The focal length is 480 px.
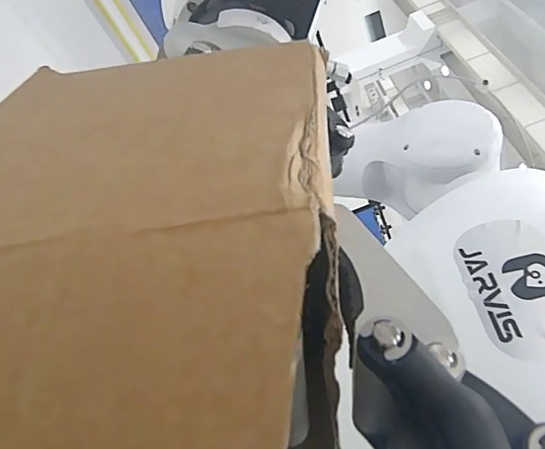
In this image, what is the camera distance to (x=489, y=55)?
6604 millimetres

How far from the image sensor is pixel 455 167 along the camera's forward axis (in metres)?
0.434

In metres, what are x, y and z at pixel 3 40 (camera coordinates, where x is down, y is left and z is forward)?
(-0.700, 1.024, 1.867)

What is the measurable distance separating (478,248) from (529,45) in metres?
6.802

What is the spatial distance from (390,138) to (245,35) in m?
0.297

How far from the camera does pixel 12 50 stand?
1.898m

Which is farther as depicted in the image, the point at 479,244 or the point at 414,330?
the point at 479,244

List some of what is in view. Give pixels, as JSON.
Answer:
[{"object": "carton", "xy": [49, 314]}]

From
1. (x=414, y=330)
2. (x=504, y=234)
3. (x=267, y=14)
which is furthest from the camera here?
(x=504, y=234)

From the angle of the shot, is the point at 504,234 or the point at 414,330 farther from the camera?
the point at 504,234

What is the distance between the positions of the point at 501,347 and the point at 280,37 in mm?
205

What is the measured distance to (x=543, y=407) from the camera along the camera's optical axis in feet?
0.760

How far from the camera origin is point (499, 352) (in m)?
0.252

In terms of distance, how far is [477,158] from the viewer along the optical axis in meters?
0.426

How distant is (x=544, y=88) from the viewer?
19.040 feet

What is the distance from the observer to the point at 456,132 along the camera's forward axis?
44.5cm

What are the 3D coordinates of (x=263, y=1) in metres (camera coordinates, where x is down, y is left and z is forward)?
(-0.116, 0.005, 0.243)

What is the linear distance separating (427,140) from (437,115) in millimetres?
33
